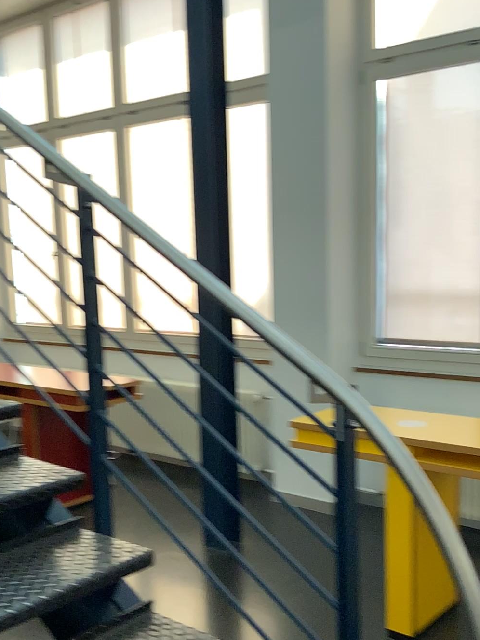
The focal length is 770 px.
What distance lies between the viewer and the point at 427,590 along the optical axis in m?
3.28

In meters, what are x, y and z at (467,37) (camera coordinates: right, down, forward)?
(1.28, -1.59, 4.41)

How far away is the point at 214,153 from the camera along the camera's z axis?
13.5ft

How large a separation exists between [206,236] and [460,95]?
5.68ft

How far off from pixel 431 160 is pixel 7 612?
3.78 m

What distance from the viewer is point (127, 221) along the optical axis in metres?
1.95

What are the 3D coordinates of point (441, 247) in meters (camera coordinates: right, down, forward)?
(1.23, -0.44, 4.71)

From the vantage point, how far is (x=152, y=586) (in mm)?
3738

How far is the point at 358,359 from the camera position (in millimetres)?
4897

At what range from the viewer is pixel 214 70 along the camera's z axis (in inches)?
163

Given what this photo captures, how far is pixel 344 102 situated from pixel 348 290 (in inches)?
44.6

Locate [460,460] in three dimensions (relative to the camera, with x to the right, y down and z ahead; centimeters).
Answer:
(88, 56, 305)

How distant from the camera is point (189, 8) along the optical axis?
13.4 feet

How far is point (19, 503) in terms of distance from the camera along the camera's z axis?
223 cm

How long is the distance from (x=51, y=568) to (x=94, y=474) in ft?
1.30

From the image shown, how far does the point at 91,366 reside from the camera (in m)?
2.23

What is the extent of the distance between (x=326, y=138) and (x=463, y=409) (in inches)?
70.5
